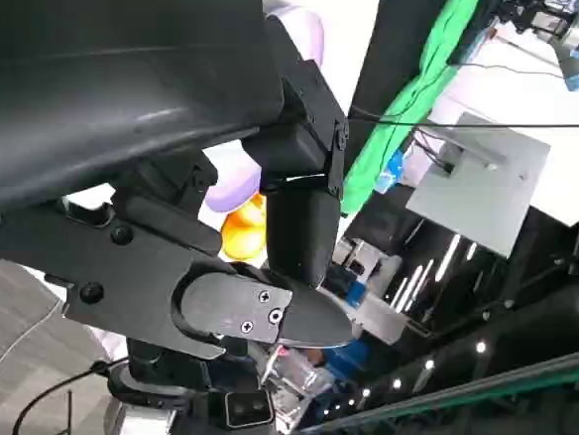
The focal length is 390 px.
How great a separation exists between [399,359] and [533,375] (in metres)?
2.823

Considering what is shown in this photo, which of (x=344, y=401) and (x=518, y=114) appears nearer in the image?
(x=518, y=114)

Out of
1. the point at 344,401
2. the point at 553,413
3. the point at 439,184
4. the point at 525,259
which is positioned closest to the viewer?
the point at 439,184

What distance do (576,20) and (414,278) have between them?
497.3 cm

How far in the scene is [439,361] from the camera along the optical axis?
13.645 feet

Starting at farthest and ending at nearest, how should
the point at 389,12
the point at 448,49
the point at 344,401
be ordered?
the point at 344,401, the point at 448,49, the point at 389,12

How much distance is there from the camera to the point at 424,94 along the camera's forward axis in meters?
0.830

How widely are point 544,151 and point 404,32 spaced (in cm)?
100.7

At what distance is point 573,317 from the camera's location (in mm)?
2774

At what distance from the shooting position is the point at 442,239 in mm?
2022

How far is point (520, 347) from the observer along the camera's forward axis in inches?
125.09

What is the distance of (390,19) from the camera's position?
1.880 feet

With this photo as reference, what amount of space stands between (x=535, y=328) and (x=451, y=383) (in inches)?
48.82

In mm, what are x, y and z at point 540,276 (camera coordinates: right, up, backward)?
(2150, -507, -3307)

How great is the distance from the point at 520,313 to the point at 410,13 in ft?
11.198

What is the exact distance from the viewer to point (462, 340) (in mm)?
3848

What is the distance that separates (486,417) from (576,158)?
2294 millimetres

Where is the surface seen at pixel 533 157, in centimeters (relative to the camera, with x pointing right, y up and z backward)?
(82.0, 20.2, -130.1)

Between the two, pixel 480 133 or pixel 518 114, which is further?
pixel 518 114

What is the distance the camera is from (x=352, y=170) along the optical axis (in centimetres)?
85.0

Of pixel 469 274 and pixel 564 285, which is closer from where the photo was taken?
pixel 564 285

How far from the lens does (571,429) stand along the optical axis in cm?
230.6

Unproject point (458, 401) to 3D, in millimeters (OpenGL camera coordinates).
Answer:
(1474, -1613, -3367)
